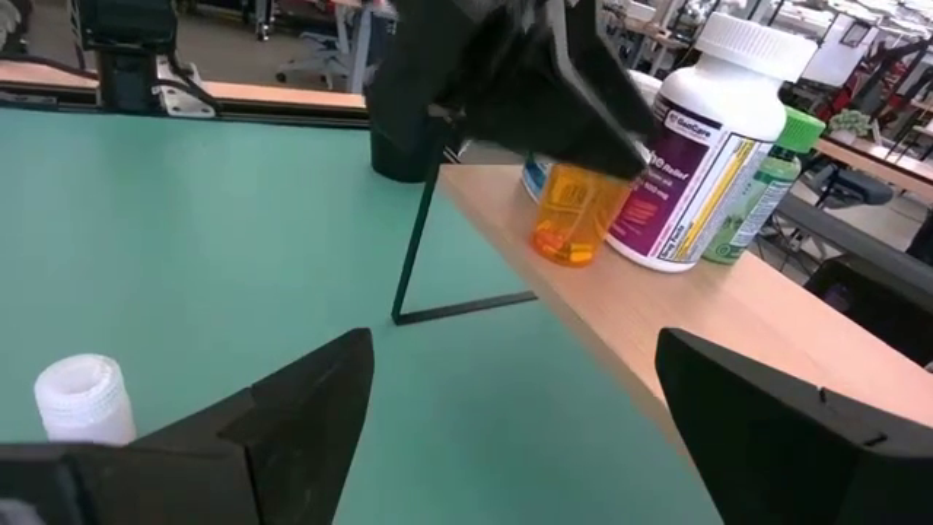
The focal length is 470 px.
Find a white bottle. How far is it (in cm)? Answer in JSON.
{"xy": [717, 104], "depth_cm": 22.2}
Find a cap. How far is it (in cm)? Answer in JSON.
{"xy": [760, 48], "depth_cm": 21.3}
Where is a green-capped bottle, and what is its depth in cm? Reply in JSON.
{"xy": [779, 172], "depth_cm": 27.0}
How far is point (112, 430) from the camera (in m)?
0.227
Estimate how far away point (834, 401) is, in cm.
6.8
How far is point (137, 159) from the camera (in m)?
0.463
